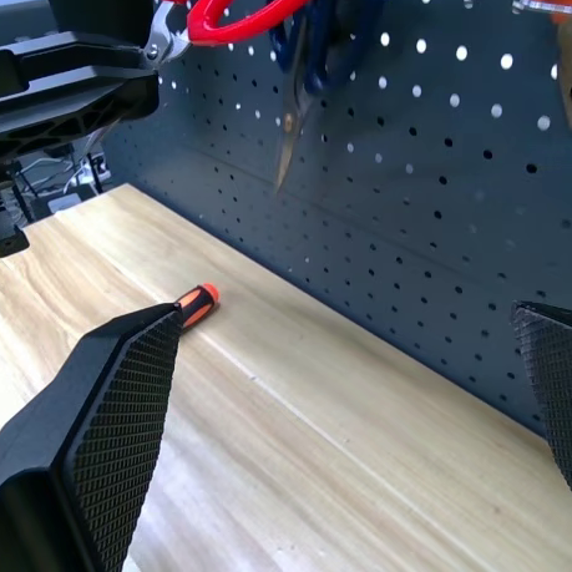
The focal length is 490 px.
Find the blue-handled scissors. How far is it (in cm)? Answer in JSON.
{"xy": [304, 47], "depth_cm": 28.2}
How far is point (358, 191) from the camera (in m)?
0.346
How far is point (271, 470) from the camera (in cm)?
32.7
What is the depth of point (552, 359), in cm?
9.0
